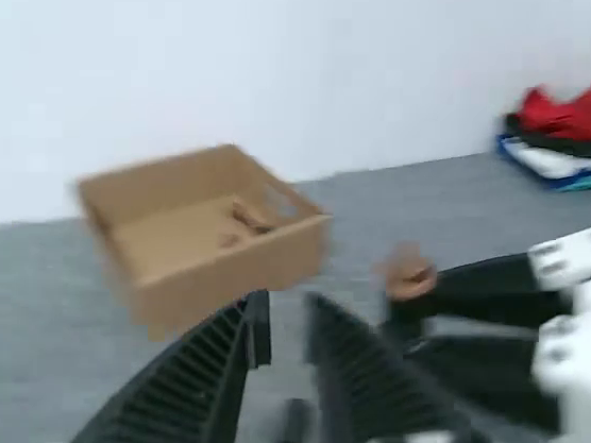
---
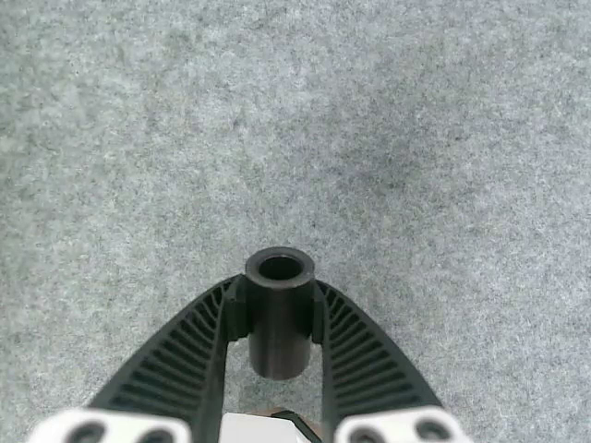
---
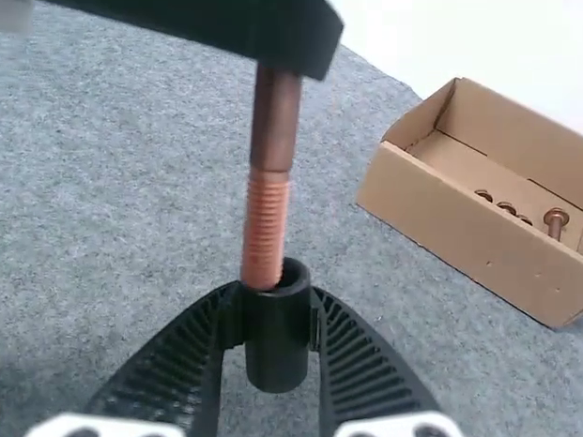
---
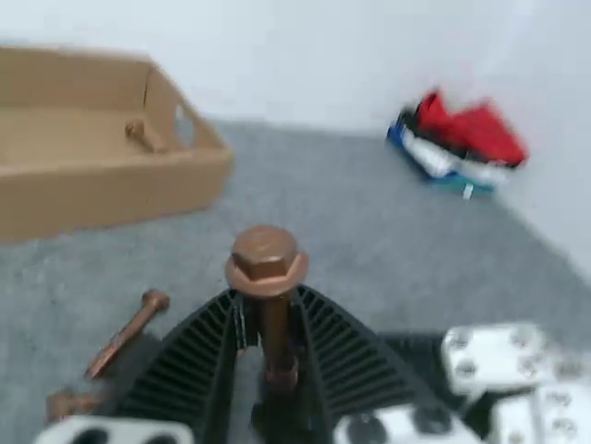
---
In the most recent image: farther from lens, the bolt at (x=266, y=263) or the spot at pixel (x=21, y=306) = spot at pixel (x=21, y=306)
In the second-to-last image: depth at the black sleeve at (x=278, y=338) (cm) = 12
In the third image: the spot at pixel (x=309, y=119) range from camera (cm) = 44
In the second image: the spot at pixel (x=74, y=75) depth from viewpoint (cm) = 26
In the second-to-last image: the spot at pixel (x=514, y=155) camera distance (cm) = 44
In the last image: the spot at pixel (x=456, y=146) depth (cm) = 65
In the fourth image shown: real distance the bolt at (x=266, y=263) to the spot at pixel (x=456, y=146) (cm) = 62
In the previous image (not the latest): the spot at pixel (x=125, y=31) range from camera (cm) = 49
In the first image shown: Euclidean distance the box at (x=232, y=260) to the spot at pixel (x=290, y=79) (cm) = 26
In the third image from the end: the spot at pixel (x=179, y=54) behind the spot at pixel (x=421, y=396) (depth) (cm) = 18
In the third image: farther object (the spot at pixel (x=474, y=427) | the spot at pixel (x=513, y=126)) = spot at pixel (x=513, y=126)
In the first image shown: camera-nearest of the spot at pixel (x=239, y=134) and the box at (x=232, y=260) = box at (x=232, y=260)
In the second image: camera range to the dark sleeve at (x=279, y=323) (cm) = 12
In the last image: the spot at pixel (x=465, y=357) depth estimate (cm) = 13
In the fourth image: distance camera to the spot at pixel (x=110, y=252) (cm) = 33
